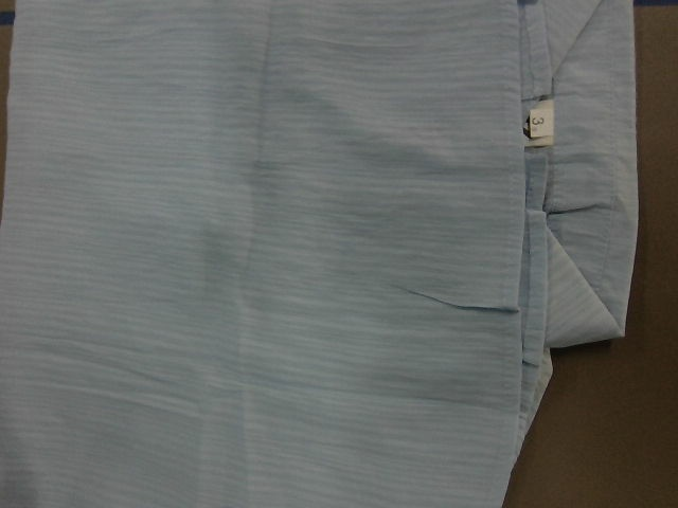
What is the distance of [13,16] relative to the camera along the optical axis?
0.341m

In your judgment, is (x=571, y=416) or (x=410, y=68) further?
(x=410, y=68)

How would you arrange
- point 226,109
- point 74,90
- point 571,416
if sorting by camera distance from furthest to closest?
point 74,90, point 226,109, point 571,416

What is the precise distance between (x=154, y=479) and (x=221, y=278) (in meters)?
0.129

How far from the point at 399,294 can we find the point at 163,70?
205 millimetres

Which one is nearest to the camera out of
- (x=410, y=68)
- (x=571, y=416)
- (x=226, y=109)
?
(x=571, y=416)

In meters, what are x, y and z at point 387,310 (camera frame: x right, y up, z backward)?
(0.026, -0.033, -0.275)

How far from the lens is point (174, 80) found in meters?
0.310

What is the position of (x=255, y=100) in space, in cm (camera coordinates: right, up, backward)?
(-5.1, 9.2, -29.7)

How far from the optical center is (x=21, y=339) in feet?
1.052

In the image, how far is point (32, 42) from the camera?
33.4 centimetres

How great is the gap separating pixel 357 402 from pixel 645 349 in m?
0.152

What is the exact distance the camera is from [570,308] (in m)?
0.249

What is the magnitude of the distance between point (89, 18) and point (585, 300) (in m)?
0.352

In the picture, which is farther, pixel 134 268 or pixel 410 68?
pixel 134 268

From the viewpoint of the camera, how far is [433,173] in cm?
27.2

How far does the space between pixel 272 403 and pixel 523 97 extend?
222 mm

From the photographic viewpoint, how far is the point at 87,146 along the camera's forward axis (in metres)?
0.321

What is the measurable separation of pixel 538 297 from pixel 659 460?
0.099m

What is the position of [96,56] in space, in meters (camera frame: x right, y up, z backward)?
(-0.161, 0.130, -0.323)

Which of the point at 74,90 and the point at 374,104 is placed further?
the point at 74,90

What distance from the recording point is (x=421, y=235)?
27.2 cm

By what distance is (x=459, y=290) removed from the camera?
0.871ft
